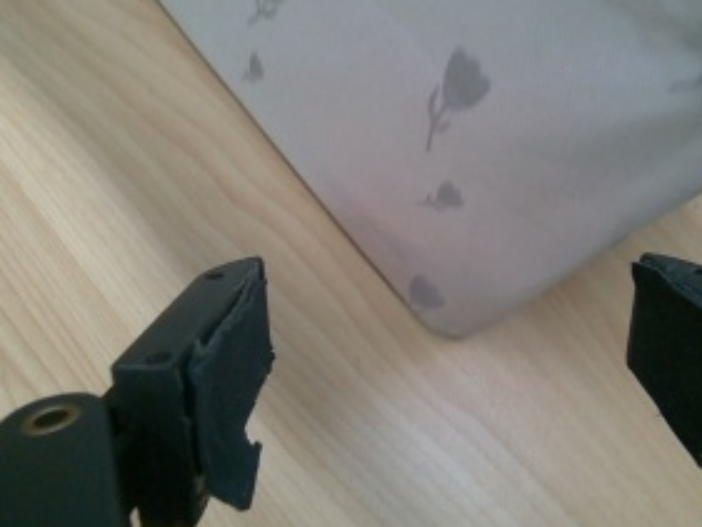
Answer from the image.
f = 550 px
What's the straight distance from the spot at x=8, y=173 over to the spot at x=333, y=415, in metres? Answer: Approximately 0.17 metres
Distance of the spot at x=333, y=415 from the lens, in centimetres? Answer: Approximately 23 centimetres
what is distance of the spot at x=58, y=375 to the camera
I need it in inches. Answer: Approximately 8 inches
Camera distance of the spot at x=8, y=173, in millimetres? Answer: Approximately 239 millimetres
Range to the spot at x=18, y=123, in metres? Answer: Approximately 0.25 metres
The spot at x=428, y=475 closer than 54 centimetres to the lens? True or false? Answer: True
